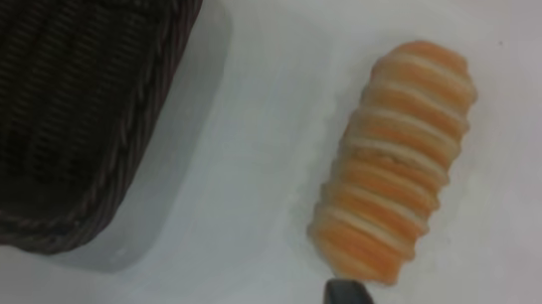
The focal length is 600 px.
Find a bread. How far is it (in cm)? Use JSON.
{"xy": [406, 130], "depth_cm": 33.5}
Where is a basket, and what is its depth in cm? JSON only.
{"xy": [48, 34], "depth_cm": 40.4}
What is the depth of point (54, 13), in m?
0.408
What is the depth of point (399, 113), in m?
0.338
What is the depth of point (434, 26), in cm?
39.5
